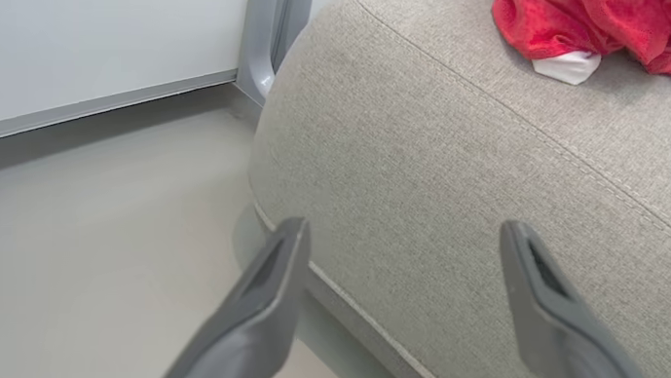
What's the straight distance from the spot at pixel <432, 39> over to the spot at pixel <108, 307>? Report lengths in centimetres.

~37.9 centimetres

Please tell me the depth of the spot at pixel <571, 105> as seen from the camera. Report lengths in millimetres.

~296 millimetres

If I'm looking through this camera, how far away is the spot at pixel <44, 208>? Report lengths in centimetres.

~52.3 centimetres

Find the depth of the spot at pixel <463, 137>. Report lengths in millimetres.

~304 millimetres

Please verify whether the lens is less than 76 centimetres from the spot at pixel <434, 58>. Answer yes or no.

Yes

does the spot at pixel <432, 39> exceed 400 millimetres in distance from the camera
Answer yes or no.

No

